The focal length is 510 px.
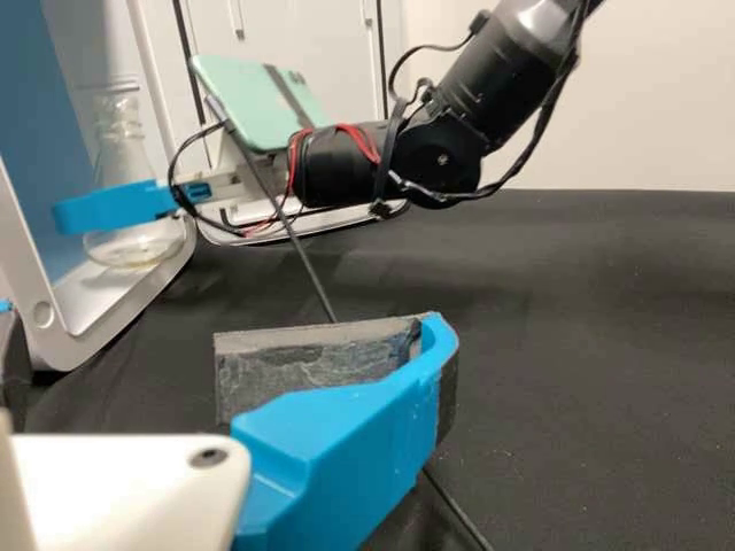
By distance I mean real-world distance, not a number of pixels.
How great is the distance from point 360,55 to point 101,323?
39.9cm

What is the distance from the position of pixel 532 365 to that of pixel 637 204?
14.51 inches

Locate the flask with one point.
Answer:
(122,158)

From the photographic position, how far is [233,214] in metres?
0.60

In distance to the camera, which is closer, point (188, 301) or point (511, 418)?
point (511, 418)

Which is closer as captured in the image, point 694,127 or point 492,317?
point 492,317

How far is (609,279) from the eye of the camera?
18.23 inches

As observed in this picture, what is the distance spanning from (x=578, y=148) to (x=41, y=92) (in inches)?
23.88

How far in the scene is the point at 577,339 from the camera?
0.38 m

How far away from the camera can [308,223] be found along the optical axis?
0.63 meters

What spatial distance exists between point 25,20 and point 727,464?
62.3 cm

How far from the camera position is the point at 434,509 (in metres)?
0.26

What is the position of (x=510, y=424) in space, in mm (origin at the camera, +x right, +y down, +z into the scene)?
(88, 88, 311)

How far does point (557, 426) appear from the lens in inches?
12.05

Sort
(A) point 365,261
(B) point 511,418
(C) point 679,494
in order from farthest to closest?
(A) point 365,261, (B) point 511,418, (C) point 679,494

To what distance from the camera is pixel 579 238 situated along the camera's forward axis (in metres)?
0.55

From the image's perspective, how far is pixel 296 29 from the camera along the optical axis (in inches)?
22.14

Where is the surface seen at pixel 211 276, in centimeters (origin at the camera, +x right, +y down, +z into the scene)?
(-16.4, -0.1, 55.0)
